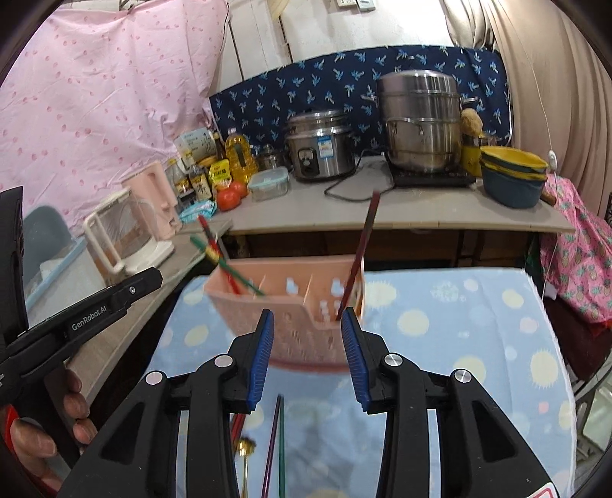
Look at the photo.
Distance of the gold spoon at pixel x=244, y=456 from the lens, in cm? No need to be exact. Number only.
21
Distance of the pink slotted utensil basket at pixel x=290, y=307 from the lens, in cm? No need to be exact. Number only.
22
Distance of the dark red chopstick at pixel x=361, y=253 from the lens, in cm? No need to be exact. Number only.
24
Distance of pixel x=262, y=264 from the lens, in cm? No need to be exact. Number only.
29
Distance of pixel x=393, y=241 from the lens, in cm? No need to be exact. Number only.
65
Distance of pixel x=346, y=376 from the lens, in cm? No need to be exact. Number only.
28
